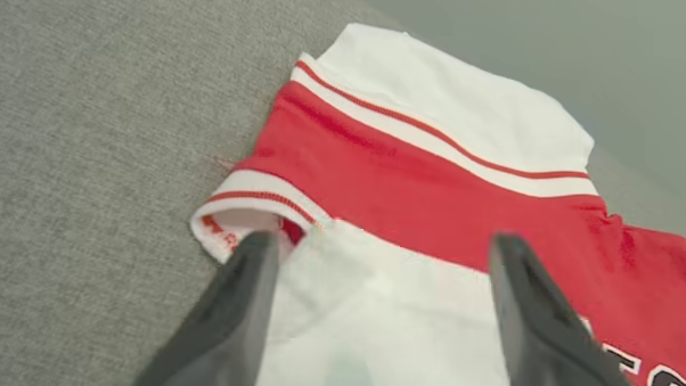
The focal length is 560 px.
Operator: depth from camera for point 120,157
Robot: It's about 15.3 centimetres away.
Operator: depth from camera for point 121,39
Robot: It's about 18.0 centimetres away.
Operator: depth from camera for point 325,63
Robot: It's about 21.8 centimetres away.
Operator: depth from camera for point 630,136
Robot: It's about 72.7 centimetres away.
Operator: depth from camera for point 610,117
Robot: It's about 70.8 centimetres away.
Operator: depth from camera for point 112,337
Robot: It's about 12.5 centimetres away.
